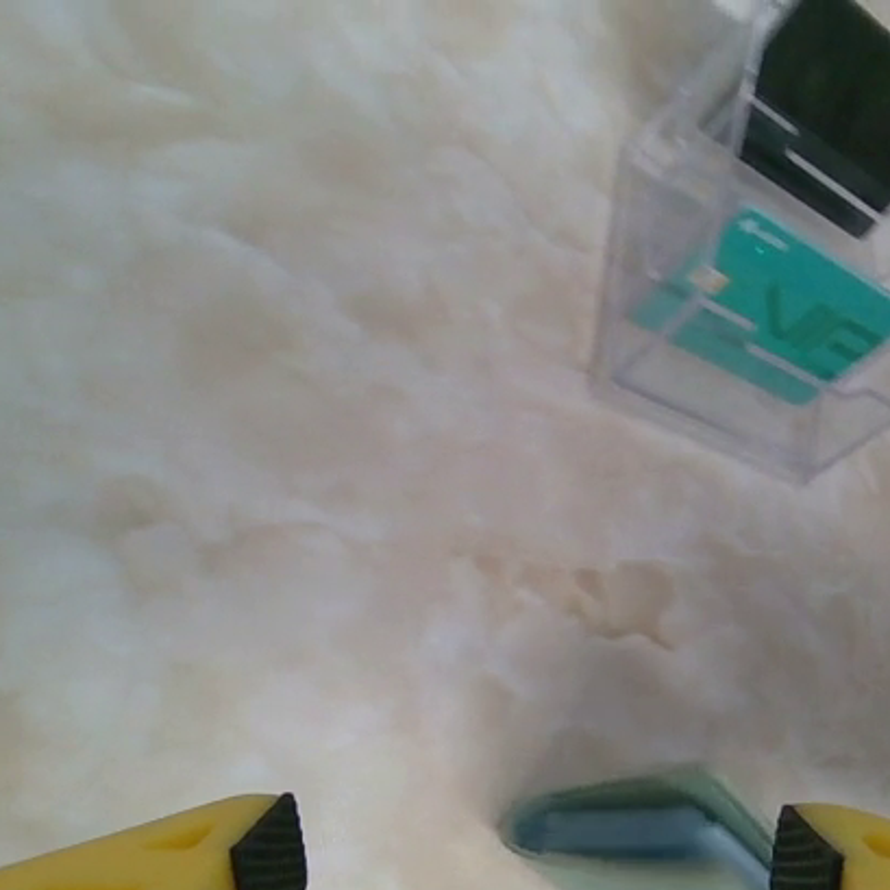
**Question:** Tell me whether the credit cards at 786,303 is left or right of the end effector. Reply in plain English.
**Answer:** To grasp the credit cards at 786,303, the jaws have to slide right.

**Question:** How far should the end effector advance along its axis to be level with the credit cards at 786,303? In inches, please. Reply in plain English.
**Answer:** Projected onto the approach axis, the distance from the fingertips to the credit cards at 786,303 comes to 8.6 inches.

